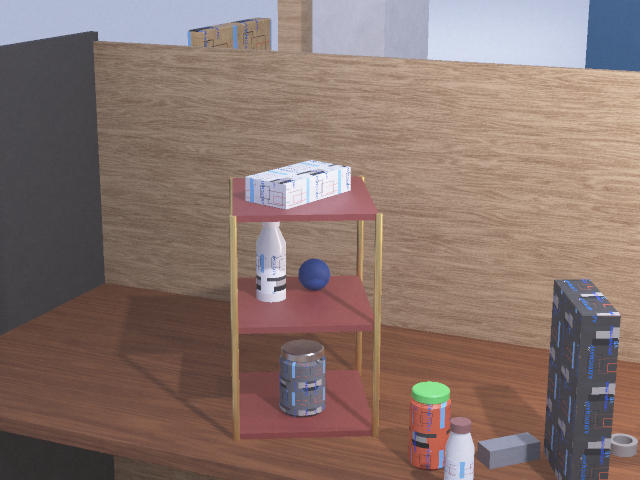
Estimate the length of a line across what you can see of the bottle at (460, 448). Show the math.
Actual size: about 4.0 cm
Opposite edges: (445, 448), (473, 449)
Size in pixels = sqrt((473 - 445)^2 + (449 - 448)^2) = 28 px
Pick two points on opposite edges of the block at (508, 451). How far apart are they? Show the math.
Actual size: about 4.6 cm
Opposite edges: (506, 436), (511, 464)
Size in pixels = sqrt((511 - 506)^2 + (464 - 436)^2) = 28 px
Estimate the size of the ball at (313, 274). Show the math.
Actual size: about 5.6 cm
Opposite edges: (303, 285), (325, 263)
Size in pixels = sqrt((325 - 303)^2 + (285 - 263)^2) = 31 px
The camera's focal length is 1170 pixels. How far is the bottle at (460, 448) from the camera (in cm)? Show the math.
Depth = focal length * actual size / size in pixels = 1170 * 4.0 / 28 = 167.1 cm
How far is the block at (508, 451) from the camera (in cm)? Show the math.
Depth = focal length * actual size / size in pixels = 1170 * 4.6 / 28 = 192.2 cm
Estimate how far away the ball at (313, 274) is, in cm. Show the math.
Depth = focal length * actual size / size in pixels = 1170 * 5.6 / 31 = 211.4 cm
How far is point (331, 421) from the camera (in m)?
1.98
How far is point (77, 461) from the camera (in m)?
2.72
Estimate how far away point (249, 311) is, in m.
1.96
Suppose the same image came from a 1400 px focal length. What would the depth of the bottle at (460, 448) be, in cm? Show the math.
Depth = focal length * actual size / size in pixels = 1400 * 4.0 / 28 = 200.0 cm
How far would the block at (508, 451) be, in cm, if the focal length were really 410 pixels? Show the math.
Depth = focal length * actual size / size in pixels = 410 * 4.6 / 28 = 67.4 cm
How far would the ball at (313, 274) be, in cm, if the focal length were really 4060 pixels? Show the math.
Depth = focal length * actual size / size in pixels = 4060 * 5.6 / 31 = 733.4 cm
